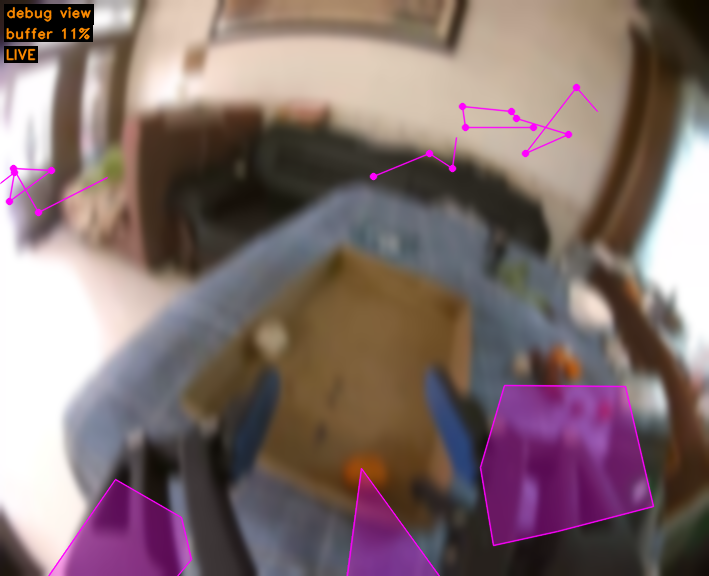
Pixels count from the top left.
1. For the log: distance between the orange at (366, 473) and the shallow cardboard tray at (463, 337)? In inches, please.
8.2 inches
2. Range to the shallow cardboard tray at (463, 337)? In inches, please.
12.3 inches
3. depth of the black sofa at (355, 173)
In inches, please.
54.1 inches
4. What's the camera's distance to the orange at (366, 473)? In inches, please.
6.4 inches
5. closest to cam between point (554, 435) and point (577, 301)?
point (554, 435)
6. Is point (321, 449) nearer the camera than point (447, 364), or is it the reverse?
point (321, 449)
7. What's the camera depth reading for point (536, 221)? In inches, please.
48.2 inches
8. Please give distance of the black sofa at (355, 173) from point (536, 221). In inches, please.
41.4 inches
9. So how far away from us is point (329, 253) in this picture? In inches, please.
14.1 inches
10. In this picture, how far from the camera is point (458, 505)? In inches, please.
4.5 inches
